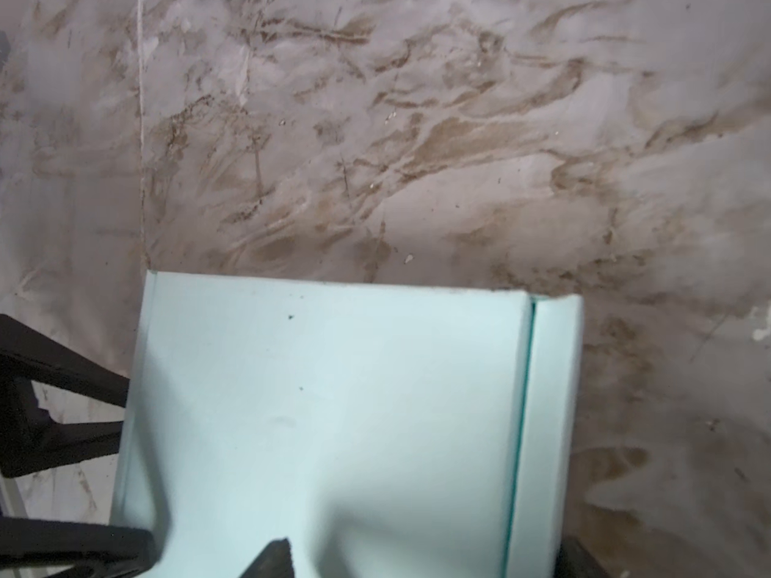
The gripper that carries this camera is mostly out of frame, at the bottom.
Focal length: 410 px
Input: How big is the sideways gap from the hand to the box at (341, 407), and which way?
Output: Left: 1.9 centimeters.
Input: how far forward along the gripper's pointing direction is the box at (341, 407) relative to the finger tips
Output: 2.1 centimeters.
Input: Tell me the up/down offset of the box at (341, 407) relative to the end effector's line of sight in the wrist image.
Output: Up: 2.5 centimeters.
